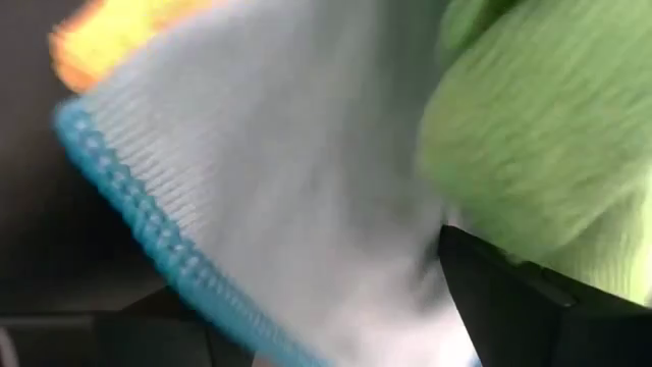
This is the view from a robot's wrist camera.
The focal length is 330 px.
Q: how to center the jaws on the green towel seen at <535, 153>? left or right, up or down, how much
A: 3.8 centimetres right; 3.6 centimetres up.
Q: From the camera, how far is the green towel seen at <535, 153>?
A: Approx. 7.7 centimetres.
